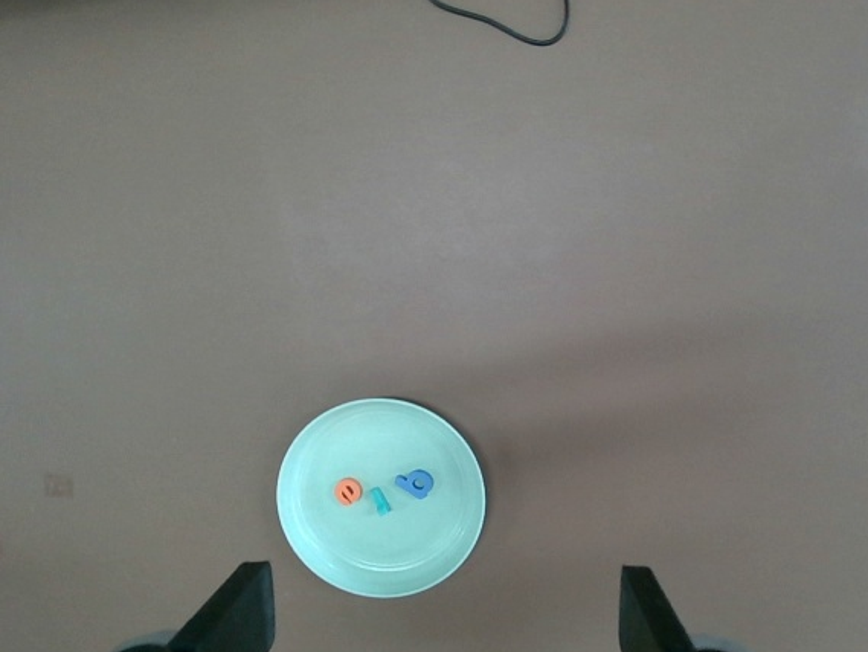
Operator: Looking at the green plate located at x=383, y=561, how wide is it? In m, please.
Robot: Around 0.199 metres.
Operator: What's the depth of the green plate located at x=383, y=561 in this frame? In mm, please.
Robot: Around 589 millimetres.
